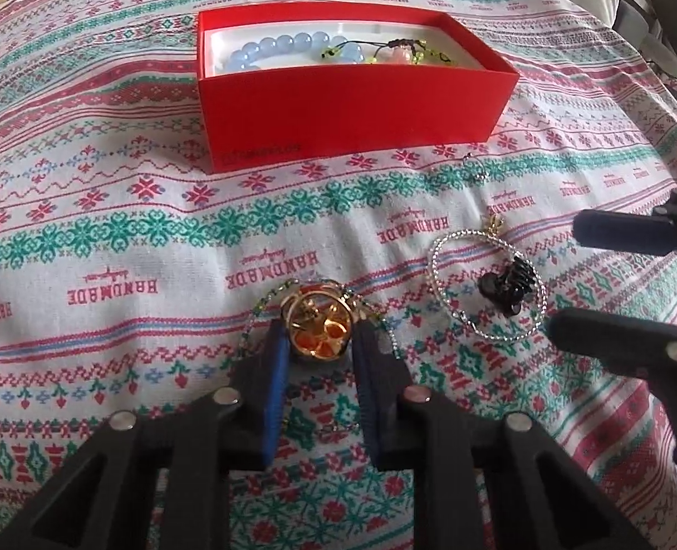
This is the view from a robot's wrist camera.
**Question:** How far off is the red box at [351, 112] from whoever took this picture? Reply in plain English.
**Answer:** That's 15.3 cm.

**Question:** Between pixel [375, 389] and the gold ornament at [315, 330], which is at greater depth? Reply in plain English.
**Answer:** I'd go with the gold ornament at [315, 330].

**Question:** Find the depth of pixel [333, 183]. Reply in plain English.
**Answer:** Close to 15.9 cm.

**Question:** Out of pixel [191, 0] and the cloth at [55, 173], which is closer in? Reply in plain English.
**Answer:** Closer: the cloth at [55, 173]

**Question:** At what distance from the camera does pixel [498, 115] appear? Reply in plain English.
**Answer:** Close to 18.2 cm.

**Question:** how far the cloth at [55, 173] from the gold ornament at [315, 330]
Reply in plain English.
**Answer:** Around 15.4 cm.

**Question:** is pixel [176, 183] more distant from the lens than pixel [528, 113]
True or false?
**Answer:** False.

